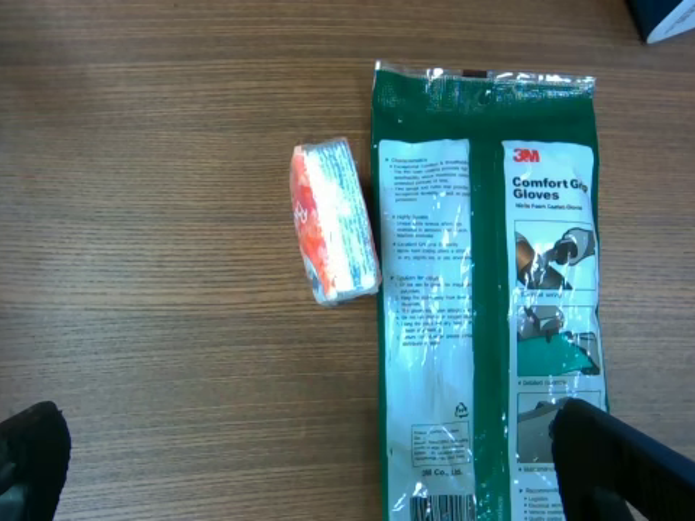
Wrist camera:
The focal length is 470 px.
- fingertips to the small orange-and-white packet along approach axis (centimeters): 12.6
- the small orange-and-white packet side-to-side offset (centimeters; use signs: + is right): +0.8
